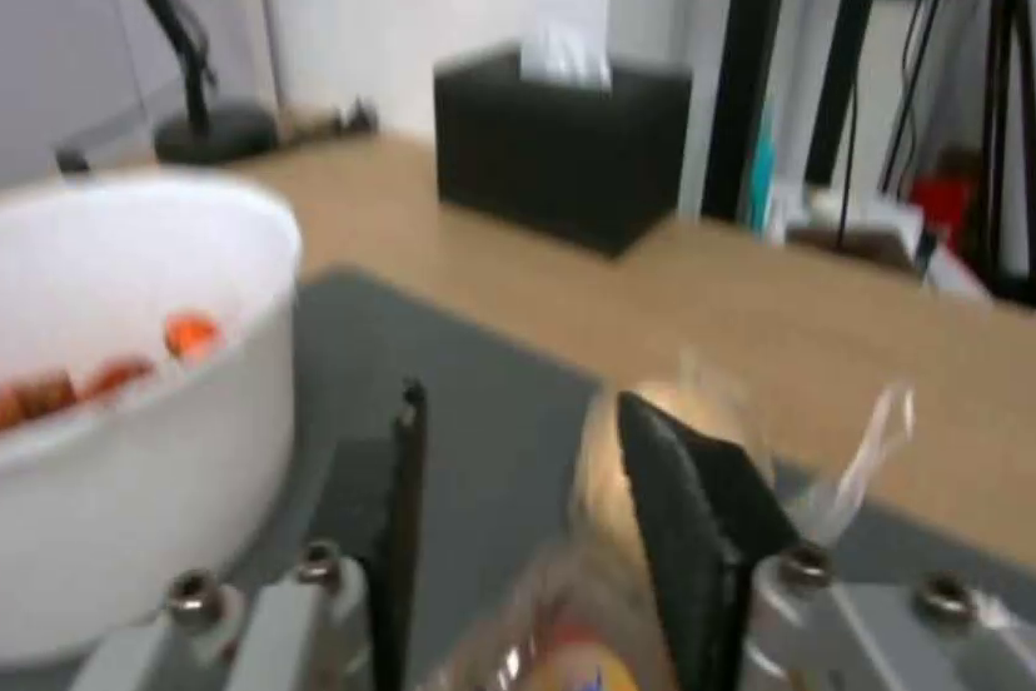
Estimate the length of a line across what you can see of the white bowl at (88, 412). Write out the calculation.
True size ≈ 22.3 cm
Edge pixels: (88, 183), (88, 644)
Apparent size = 644 − 183 = 461 px
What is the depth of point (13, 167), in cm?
94.2
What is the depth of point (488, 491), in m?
0.32
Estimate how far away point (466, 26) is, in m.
0.67
